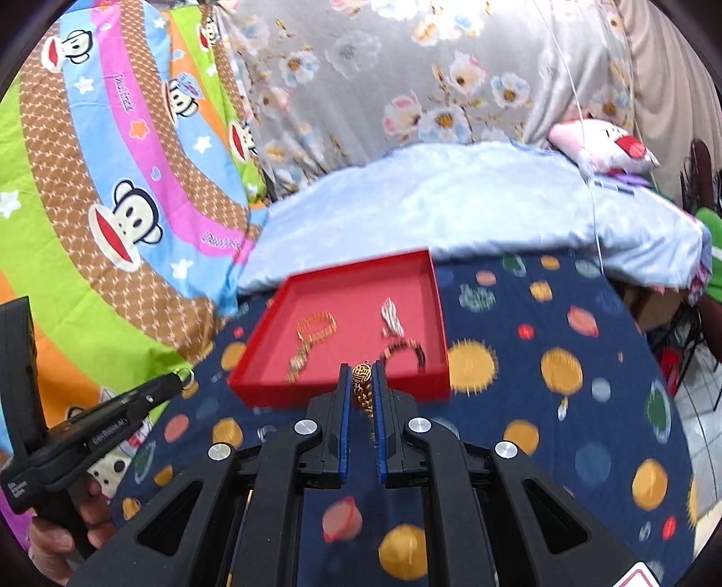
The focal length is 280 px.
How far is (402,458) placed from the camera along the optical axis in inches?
2.55

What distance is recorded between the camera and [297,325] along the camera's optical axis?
0.42 metres

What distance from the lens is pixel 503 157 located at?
846mm

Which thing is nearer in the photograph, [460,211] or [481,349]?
[481,349]

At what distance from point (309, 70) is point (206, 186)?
2.119 feet

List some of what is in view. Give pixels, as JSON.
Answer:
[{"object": "red tray", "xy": [433, 312]}, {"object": "ring", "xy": [186, 374]}, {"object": "gold chain", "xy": [362, 384]}]

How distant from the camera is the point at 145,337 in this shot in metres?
0.38

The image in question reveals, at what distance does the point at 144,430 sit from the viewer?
31.0cm

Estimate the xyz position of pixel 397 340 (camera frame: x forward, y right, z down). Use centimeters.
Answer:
(34.2, 4.3, 4.5)

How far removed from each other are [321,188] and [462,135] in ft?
2.06

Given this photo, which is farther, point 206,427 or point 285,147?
point 285,147

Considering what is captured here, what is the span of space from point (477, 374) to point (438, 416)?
0.06 meters

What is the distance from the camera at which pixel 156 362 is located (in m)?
0.37

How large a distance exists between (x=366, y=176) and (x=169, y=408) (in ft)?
3.21

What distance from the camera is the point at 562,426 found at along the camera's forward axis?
187 millimetres

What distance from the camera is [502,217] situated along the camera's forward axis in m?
0.47

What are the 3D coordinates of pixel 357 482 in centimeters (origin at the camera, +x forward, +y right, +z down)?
(21.1, -0.5, 15.7)

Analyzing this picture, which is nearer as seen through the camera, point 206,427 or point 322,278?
point 206,427
